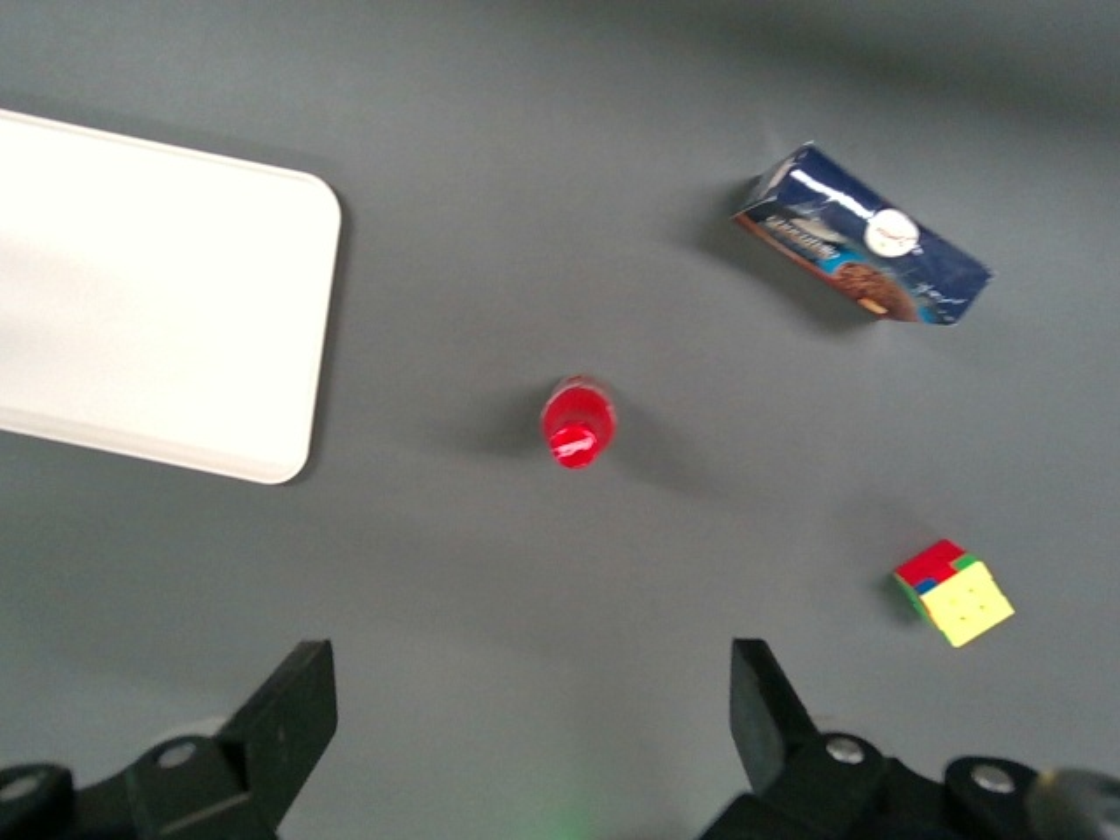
Assuming the axes x right, y down, z forward, what is the location of the bottle in centimetres relative to the camera?
Answer:
(0.6, -0.1, 42.5)
